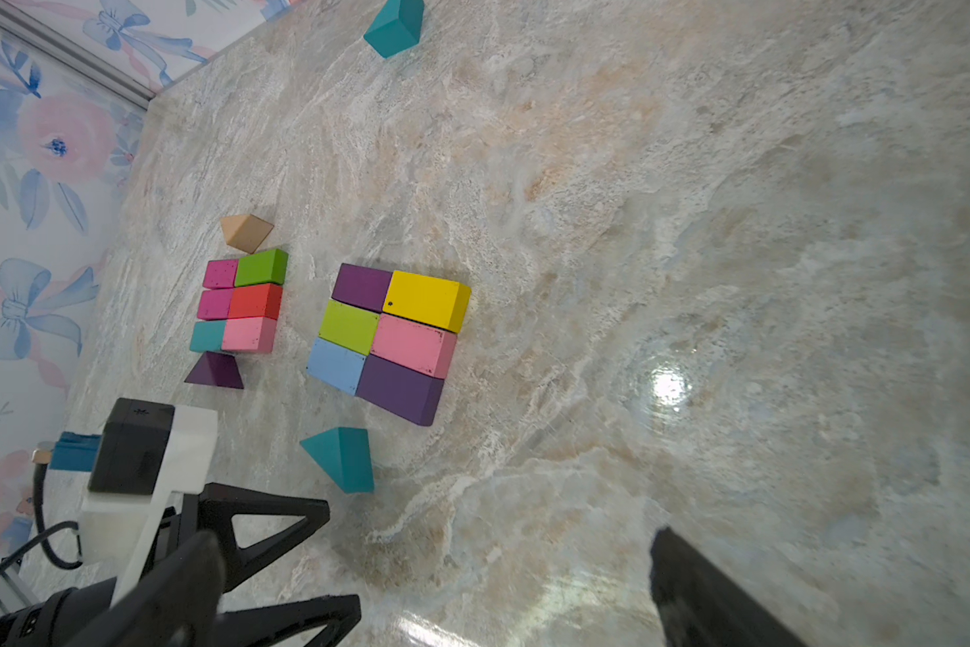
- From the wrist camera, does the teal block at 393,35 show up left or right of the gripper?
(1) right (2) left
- (2)
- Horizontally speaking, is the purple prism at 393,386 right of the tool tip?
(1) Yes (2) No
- (2)
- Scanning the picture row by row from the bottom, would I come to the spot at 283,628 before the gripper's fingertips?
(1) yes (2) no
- (1)
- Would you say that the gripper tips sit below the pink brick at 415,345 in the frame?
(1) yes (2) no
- (1)
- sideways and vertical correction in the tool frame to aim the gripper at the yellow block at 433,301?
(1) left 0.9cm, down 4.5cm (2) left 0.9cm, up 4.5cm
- (1)
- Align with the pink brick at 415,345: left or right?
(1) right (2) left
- (2)
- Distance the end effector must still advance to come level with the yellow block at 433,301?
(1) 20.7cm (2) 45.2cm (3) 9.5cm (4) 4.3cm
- (1)
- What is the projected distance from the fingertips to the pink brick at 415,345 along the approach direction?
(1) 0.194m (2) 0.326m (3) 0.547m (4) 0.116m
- (1)
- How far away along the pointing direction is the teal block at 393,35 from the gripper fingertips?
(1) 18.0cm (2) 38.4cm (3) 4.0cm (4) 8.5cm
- (2)
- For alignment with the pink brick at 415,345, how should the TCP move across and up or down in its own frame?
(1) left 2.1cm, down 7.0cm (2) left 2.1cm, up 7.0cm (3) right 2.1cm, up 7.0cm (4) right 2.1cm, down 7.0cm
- (1)
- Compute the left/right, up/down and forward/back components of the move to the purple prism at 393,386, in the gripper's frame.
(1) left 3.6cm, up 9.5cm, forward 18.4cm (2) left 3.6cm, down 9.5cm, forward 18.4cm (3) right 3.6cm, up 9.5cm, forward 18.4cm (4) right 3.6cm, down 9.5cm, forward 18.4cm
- (2)
